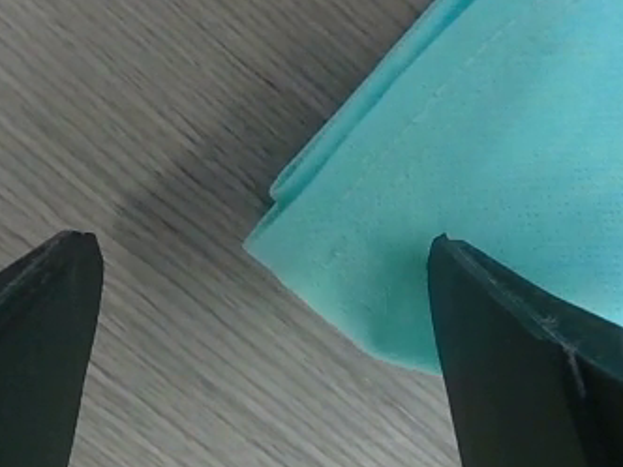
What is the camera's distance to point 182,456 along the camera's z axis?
185 millimetres

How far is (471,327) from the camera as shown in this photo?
122 millimetres

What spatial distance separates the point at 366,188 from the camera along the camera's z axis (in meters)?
0.158

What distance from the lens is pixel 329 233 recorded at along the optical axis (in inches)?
6.31

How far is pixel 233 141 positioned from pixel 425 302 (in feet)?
0.182

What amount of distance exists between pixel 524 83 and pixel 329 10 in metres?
0.043

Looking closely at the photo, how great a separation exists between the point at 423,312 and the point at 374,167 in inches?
1.38

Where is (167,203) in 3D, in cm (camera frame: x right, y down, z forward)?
(-3.2, -0.7, 16.1)

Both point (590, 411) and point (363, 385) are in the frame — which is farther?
point (363, 385)

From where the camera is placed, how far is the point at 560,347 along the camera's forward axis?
9.0 cm

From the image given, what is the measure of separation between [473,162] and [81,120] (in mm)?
84

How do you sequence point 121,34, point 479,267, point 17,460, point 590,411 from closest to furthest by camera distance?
point 590,411 → point 17,460 → point 479,267 → point 121,34

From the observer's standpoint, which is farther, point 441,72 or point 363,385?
point 363,385

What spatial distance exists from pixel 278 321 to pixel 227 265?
0.059 feet

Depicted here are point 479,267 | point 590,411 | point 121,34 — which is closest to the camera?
point 590,411

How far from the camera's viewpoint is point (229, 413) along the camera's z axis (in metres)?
0.180

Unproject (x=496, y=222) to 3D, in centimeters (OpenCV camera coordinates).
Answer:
(4.0, -0.3, 16.1)

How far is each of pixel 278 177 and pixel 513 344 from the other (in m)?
0.072

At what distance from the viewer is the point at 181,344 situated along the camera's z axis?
17.4 centimetres

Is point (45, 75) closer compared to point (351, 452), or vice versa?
point (45, 75)

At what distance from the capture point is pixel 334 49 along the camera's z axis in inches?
5.88

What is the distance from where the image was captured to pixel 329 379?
17.7 centimetres

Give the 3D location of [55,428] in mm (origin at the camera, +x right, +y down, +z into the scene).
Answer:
(-42, 32, 121)
